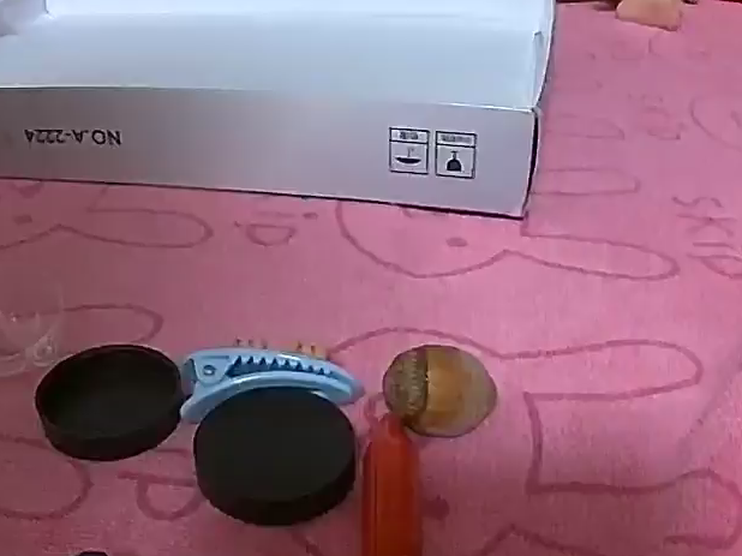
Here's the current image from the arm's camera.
Query: Where in the image can you see a blue hair clip? Write "can't see it" for anything that's not in the picture.
Result: (271,374)
Query: Give a pixel on a black disc, and its distance along the optical axis in cm. Write "can't see it" for anything that's not in the picture.
Result: (277,470), 18 centimeters
Query: the nut how wide
(Unit: cm) Roughly is fine. Write "can't see it" for anything that's not in the picture.
Result: 3
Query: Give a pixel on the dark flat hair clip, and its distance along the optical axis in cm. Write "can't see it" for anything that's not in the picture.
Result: can't see it
Query: Find a black lid and give the pixel. Write "can't see it" for anything that's not in the picture.
Result: (115,404)
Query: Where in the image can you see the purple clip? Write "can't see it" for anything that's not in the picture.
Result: can't see it
